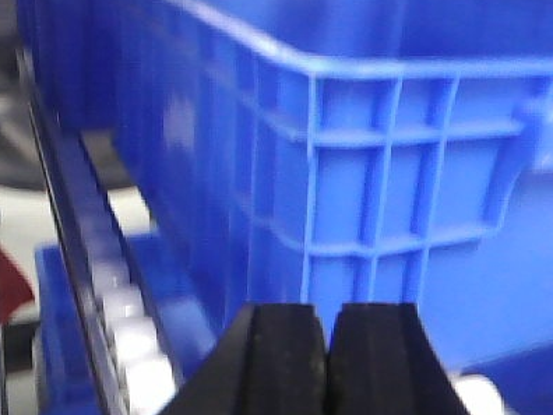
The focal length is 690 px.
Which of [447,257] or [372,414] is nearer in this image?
[372,414]

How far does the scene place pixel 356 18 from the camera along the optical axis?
2.270 feet

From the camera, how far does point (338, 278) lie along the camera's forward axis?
0.996 feet

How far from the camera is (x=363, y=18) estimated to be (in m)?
0.695

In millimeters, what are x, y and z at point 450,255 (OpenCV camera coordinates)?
(82, 22, 324)

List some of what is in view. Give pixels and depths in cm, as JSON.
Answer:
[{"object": "large blue crate", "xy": [471, 169], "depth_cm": 30.6}]

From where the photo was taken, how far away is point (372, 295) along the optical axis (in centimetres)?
31.0

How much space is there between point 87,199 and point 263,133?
9.32 inches

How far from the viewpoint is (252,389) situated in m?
0.093

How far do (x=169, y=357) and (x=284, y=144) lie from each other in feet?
0.431

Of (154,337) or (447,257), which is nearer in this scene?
(447,257)

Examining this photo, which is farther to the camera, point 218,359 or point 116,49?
point 116,49

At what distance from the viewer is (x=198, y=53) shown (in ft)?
1.210

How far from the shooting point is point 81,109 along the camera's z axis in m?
0.628

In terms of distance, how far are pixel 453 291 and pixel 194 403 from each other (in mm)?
264

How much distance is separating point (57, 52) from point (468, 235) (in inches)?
16.76

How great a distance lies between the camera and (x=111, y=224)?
0.473 m

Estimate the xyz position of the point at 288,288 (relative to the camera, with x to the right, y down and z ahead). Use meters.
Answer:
(0.005, 0.035, 0.308)
